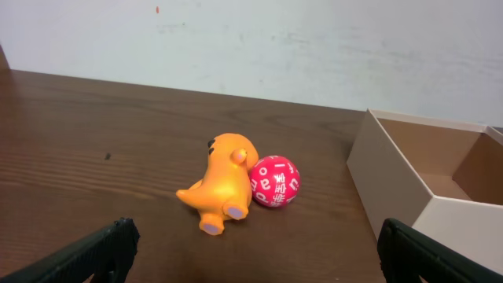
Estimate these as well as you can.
The range from the camera to the red numbered ball is 292 mm.
Compared with the fingertips, the red numbered ball sits off to the side by 25 mm to the right.
The side-to-side move that centers the gripper on the orange dinosaur is 34 mm to the left.
For the fingertips to be even with the orange dinosaur, the arm must advance 133 mm.
